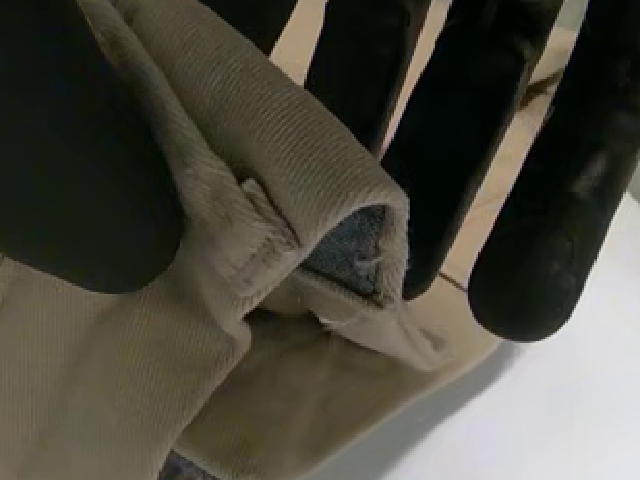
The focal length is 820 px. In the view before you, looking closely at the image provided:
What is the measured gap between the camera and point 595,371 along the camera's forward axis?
46.4 centimetres

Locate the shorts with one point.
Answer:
[77,367]

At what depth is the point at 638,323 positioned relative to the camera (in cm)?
52.1

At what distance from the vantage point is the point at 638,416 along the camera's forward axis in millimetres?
457

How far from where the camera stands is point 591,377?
18.04 inches

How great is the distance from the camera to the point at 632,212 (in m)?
0.626

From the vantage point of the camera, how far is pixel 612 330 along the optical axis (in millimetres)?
502

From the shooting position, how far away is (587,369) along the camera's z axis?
0.460 metres
